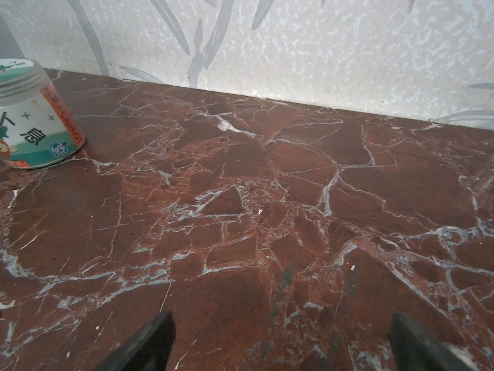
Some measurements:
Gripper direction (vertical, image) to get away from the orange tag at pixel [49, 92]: down.
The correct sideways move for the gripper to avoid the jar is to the right.
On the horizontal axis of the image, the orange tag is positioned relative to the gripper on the left.
